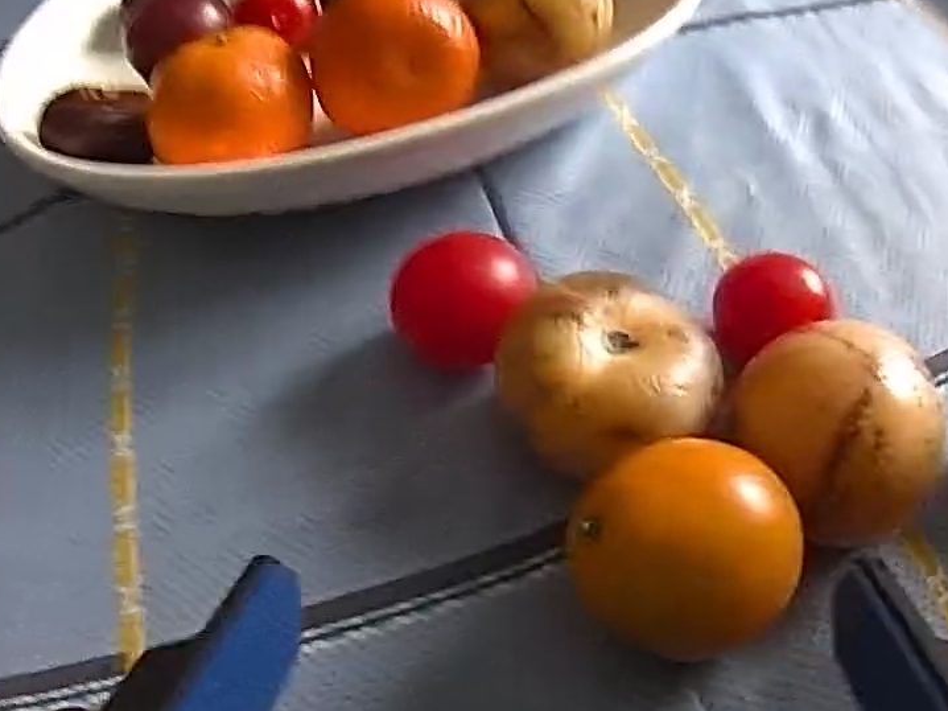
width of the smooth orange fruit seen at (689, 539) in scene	0.04 m
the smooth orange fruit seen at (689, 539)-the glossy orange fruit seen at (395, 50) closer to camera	the smooth orange fruit
